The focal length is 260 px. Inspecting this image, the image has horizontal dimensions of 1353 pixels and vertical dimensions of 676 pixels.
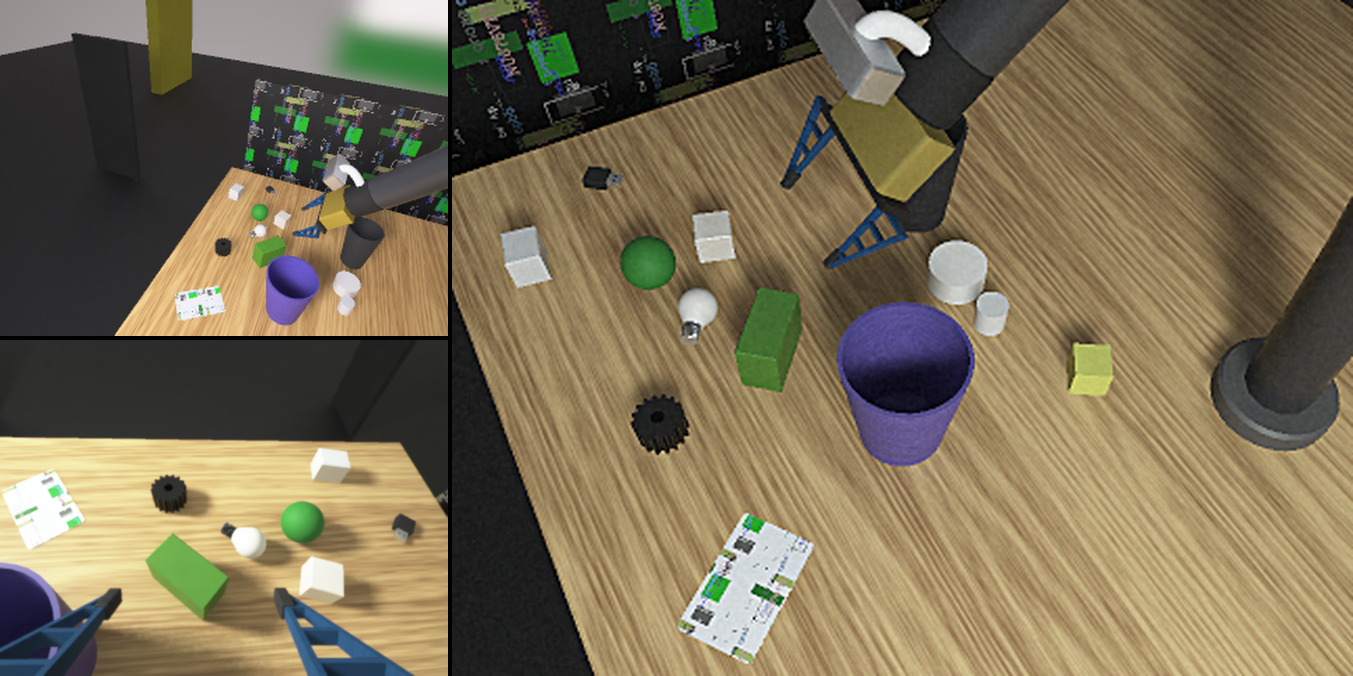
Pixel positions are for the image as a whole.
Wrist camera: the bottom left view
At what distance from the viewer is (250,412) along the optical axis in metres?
1.552

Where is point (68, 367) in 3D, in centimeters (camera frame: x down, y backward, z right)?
(-90.4, -164.7, -100.0)

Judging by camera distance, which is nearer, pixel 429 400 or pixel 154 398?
pixel 154 398

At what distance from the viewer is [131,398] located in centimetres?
153.0

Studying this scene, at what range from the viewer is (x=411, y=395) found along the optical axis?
5.926 ft

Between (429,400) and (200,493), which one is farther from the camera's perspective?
(429,400)

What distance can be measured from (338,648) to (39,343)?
2.435 metres

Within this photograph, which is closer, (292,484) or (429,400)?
(292,484)

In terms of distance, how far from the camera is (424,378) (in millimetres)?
1951

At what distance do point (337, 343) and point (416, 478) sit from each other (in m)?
2.362

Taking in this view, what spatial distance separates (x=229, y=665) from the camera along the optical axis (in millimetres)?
205

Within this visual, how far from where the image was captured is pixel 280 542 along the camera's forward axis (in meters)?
0.269

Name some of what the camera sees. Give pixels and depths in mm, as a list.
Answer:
- ball (301, 522): 239 mm
- gear (169, 497): 261 mm
- cup (34, 613): 186 mm
- cube (322, 580): 220 mm
- card (42, 508): 267 mm
- block (187, 576): 195 mm

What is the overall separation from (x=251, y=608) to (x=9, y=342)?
8.062 ft

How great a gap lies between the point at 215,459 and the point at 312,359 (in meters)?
2.085

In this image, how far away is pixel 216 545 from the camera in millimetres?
262

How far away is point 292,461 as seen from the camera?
33.6 centimetres

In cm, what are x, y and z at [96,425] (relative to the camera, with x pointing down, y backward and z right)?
(-44.6, -137.9, -68.6)
